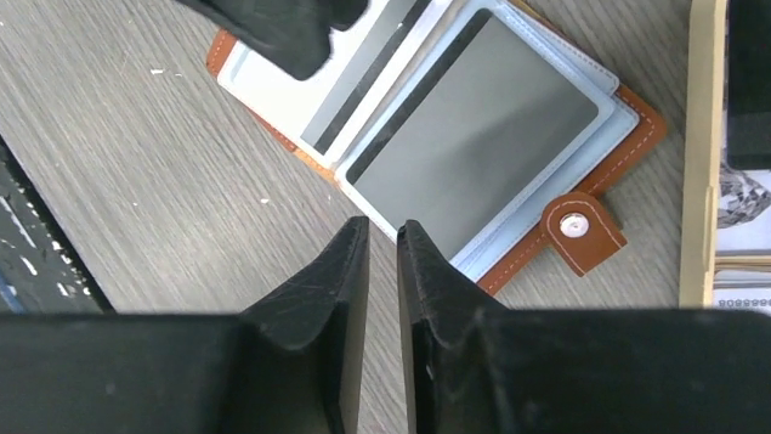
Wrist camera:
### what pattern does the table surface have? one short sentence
It has a streaky grey wood-grain pattern.

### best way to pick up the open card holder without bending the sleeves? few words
grip the leather edge gently

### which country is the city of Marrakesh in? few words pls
Morocco

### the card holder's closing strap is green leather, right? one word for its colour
Brown

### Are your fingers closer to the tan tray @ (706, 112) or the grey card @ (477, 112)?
grey card

